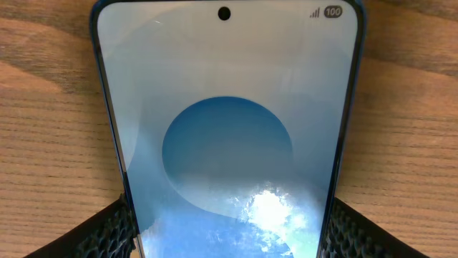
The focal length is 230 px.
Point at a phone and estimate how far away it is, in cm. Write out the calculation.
Location: (227, 72)
Endpoints: (112, 129), (345, 129)
Apparent size = 345 − 112 = 233 px
Real size ≈ 7.6 cm
Depth = focal length × real size / apparent size = 230 × 7.6 / 233 = 7.5 cm
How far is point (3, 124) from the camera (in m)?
0.083
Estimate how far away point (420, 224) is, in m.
0.099
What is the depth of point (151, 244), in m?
0.094
